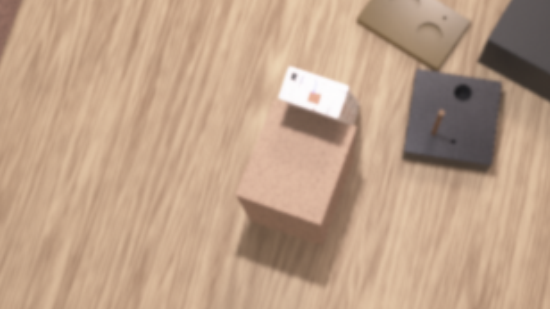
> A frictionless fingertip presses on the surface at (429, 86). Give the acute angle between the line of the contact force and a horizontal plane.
~90°
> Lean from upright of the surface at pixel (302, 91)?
~74°
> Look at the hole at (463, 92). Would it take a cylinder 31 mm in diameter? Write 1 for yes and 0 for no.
0
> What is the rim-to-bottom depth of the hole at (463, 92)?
~22 mm
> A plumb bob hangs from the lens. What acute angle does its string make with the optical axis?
~16°
